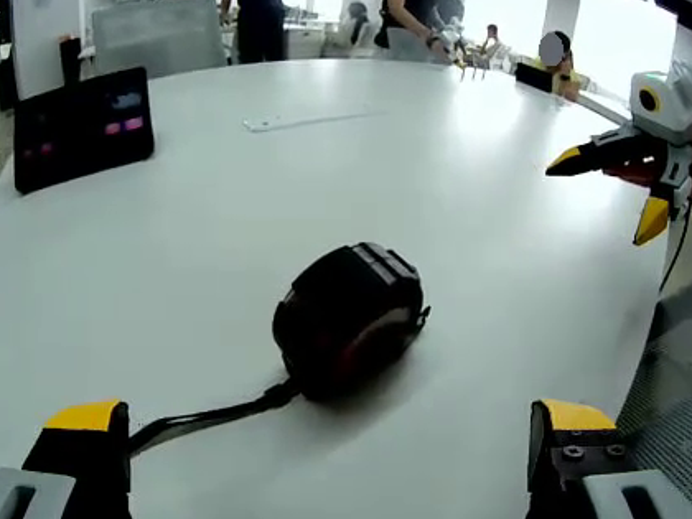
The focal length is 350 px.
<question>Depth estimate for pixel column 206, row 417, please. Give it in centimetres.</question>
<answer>17.6 centimeters</answer>
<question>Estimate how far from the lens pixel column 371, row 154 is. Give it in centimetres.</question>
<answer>48.4 centimeters</answer>
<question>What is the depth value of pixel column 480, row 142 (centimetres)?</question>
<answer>60.0 centimeters</answer>
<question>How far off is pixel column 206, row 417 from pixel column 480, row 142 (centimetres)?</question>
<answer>62.4 centimeters</answer>
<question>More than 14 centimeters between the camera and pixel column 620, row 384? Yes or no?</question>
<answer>Yes</answer>
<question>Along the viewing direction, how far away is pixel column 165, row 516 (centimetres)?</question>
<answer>13.2 centimeters</answer>
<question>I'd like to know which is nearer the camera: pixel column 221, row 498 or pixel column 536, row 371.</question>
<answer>Pixel column 221, row 498</answer>
